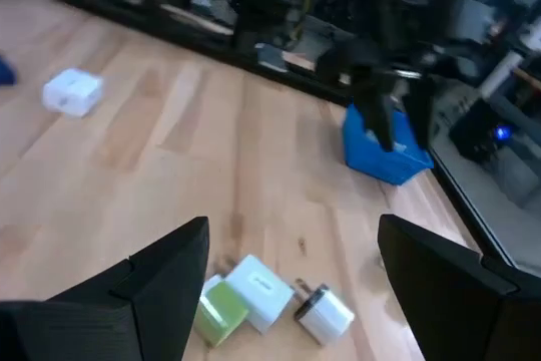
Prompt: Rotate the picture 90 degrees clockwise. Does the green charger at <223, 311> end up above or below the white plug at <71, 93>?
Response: below

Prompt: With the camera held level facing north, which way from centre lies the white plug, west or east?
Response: west

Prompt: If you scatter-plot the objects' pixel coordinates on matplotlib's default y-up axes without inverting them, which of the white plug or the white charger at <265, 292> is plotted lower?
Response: the white plug

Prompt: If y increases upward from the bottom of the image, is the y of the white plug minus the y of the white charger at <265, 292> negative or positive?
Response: positive

